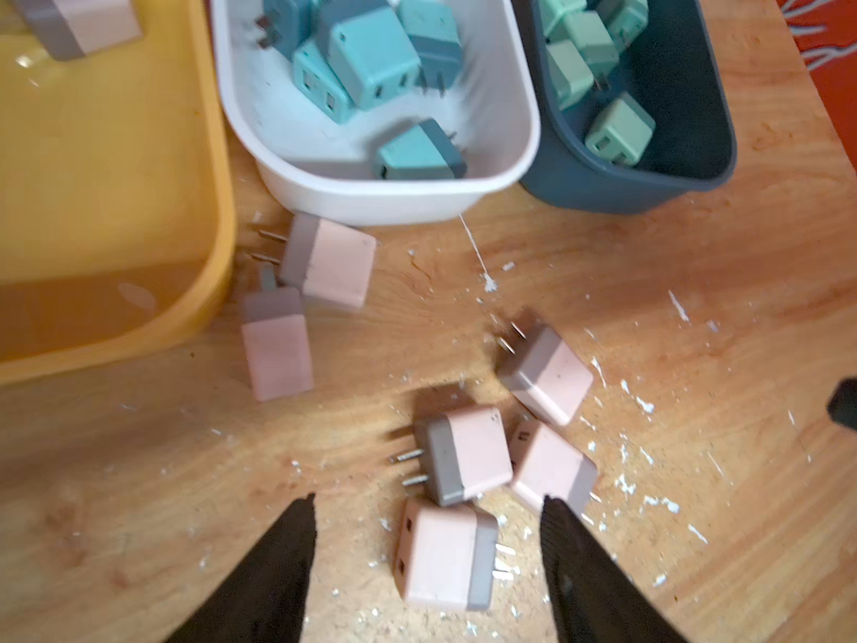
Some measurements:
is the yellow tray near (69,212) right of my fingertips? Yes or no?
=> No.
quick one: does the white bin near (312,155) move right or left to get to the yellow tray near (69,212)?
=> Left.
Would the fingertips end up short of the white bin near (312,155) if the gripper moved forward exactly 0.08 metres? Yes or no?
=> Yes.
Which vertical direction in the image takes the gripper away from the yellow tray near (69,212), down or up?
=> Down.
